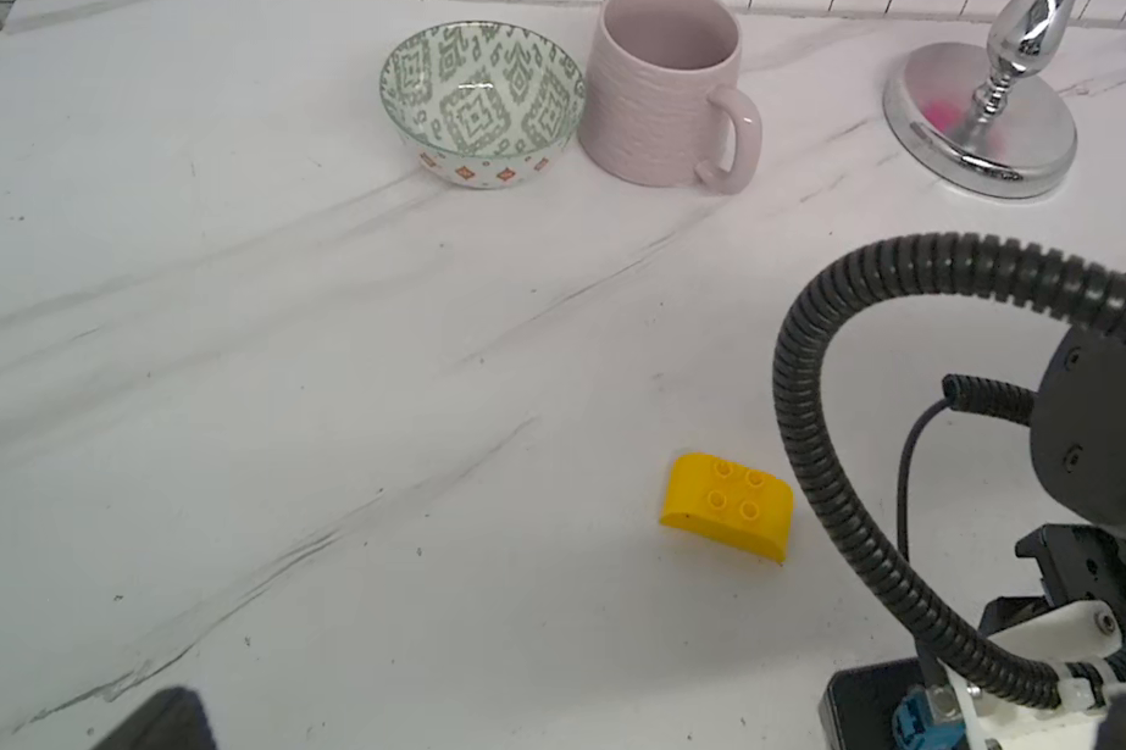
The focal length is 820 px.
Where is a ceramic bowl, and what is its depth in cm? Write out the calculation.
Position in the image: (486, 94)
Edges: (383, 104), (583, 104)
Apparent size = 583 - 383 = 200 px
Real size ≈ 11.6 cm
Depth = focal length * real size / apparent size = 820 * 11.6 / 200 = 47.6 cm
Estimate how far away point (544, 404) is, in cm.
42.2
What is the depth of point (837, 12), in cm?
72.5
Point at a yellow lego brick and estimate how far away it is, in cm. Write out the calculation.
Position in the image: (730, 500)
Edges: (669, 483), (788, 523)
Apparent size = sqrt((788 - 669)^2 + (523 - 483)^2) = 126 px
Real size ≈ 5.9 cm
Depth = focal length * real size / apparent size = 820 * 5.9 / 126 = 38.4 cm
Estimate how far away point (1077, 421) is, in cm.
18.4
